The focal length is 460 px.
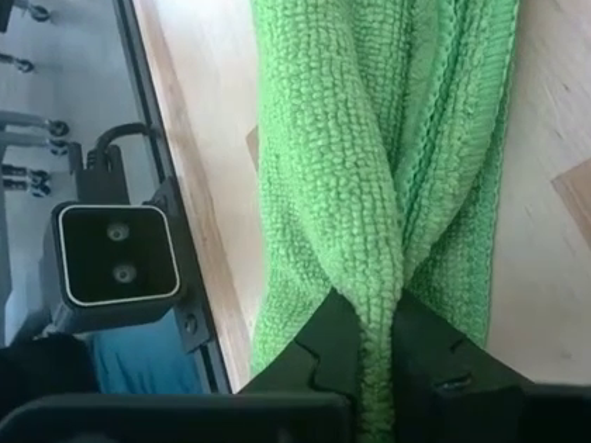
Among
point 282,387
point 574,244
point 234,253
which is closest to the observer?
point 282,387

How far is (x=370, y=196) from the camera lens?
101 mm

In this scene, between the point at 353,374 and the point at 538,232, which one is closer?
the point at 353,374

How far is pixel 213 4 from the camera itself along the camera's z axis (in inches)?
9.17

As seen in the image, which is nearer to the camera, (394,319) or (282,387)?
(282,387)

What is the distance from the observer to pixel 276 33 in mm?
121

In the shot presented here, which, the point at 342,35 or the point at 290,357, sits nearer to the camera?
the point at 290,357

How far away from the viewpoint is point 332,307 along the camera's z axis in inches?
3.48

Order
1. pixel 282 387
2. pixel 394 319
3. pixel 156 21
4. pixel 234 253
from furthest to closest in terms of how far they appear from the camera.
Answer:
pixel 156 21 > pixel 234 253 > pixel 394 319 > pixel 282 387

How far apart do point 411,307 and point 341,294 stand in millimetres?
15

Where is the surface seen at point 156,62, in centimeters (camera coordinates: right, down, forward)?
(-8.4, -9.7, 27.9)

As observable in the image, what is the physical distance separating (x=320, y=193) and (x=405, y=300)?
0.03 m

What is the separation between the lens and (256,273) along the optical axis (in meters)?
0.21

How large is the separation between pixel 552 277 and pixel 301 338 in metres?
0.07

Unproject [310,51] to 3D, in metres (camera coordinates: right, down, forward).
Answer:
(0.004, -0.043, 0.115)

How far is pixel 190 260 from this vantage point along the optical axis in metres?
0.24

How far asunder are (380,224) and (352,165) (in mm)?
16

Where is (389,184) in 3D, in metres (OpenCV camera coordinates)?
(0.022, -0.008, 0.104)

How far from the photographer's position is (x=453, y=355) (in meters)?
0.07

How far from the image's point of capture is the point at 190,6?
250 millimetres

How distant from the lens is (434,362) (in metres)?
0.07

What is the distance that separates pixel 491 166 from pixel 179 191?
18.1cm

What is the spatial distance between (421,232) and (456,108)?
0.03 metres
